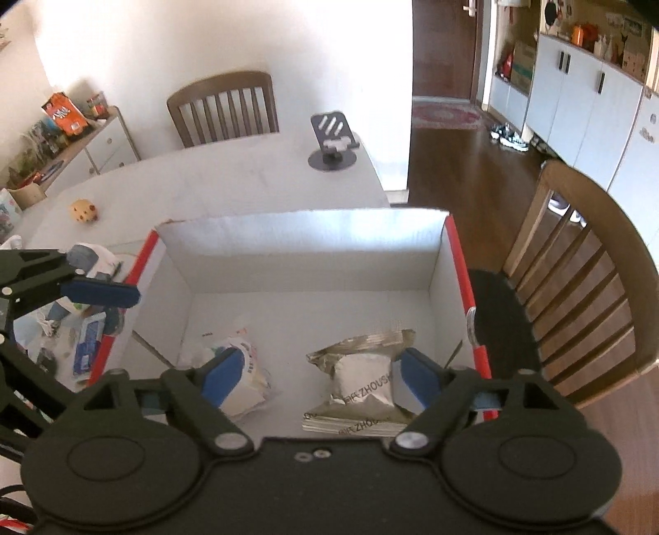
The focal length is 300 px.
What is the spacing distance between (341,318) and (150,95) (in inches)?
52.37

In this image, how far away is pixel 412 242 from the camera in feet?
0.880

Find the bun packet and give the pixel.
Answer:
(243,377)

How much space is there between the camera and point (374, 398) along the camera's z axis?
0.220 m

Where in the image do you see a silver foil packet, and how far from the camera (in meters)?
(363,377), 0.228 meters

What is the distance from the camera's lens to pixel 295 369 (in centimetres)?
28.6

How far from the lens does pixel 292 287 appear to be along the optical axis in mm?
334

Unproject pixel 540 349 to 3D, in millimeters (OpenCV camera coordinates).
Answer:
(498, 156, 562)

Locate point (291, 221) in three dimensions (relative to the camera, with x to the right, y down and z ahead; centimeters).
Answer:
(-2.6, -5.2, 26.3)

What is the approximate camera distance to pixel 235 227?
270 millimetres

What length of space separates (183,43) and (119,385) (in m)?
1.323

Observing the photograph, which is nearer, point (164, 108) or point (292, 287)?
point (292, 287)

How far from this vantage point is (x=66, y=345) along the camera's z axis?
1.064 ft

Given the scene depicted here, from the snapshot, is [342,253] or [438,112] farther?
[438,112]

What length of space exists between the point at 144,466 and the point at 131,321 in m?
0.229

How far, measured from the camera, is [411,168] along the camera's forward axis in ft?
5.756

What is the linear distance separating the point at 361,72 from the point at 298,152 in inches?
31.26

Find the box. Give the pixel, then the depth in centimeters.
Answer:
[313,250], 28.8 centimeters

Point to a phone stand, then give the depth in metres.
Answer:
(334, 140), 0.448 metres

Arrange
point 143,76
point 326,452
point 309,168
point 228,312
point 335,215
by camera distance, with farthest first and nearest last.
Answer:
point 143,76 → point 309,168 → point 228,312 → point 335,215 → point 326,452

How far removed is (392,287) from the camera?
1.056 feet

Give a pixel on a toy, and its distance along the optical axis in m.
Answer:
(85, 210), 0.472 m
